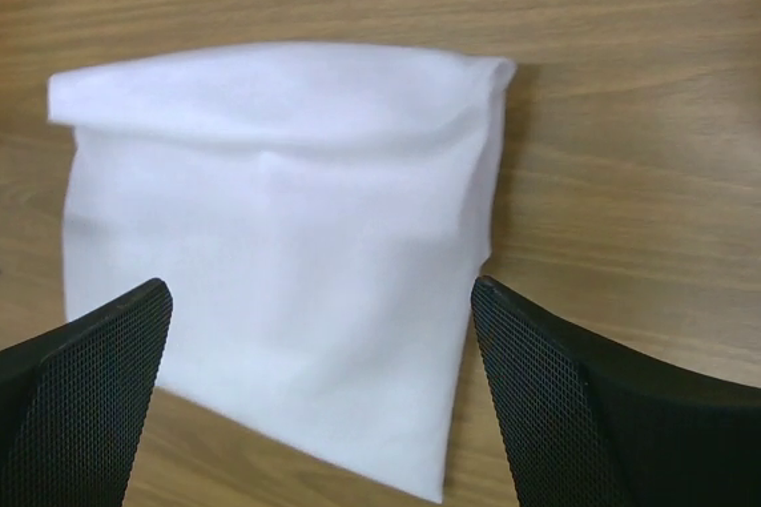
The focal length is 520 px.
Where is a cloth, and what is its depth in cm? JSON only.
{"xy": [304, 185], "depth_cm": 25.7}
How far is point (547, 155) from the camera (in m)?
0.225
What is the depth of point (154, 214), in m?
0.305
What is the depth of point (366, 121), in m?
0.234
